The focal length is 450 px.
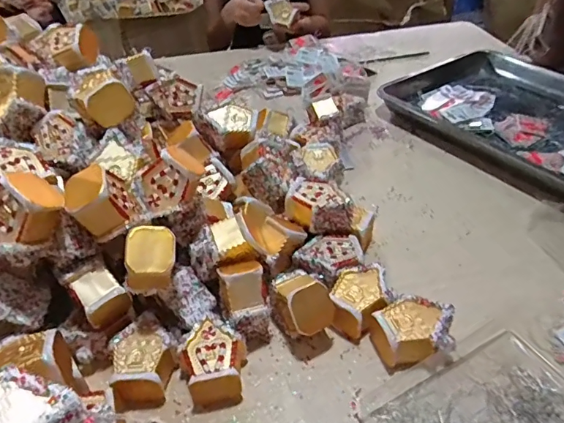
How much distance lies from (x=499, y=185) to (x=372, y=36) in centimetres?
65.0

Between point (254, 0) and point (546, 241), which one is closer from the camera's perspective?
point (546, 241)

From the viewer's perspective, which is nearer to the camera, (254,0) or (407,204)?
(407,204)

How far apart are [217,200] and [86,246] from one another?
0.165 meters

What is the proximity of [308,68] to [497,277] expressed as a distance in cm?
60.6

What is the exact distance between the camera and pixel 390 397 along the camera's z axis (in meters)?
0.446

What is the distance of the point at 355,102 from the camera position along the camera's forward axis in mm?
845

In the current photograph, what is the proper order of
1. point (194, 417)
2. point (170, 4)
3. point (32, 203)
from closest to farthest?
1. point (32, 203)
2. point (194, 417)
3. point (170, 4)

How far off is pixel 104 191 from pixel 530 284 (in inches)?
19.51

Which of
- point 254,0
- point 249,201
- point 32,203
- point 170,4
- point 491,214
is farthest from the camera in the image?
point 170,4

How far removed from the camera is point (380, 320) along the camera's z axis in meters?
0.468

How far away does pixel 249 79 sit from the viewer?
3.293 ft

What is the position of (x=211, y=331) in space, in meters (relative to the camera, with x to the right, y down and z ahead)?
(-0.073, 0.124, 0.462)

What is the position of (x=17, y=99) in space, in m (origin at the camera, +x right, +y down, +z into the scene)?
(-0.298, -0.127, 0.500)

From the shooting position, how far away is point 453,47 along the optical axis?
1161 mm

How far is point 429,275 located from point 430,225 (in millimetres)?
99

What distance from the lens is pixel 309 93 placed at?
91.7 centimetres

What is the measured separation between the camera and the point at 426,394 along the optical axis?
44.6 centimetres

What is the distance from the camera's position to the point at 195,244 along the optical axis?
495 mm

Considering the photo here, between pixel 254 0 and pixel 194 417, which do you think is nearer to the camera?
pixel 194 417

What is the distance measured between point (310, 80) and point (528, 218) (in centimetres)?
49.6

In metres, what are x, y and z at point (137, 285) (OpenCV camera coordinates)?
(-0.147, 0.075, 0.451)

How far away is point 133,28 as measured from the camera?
1747mm
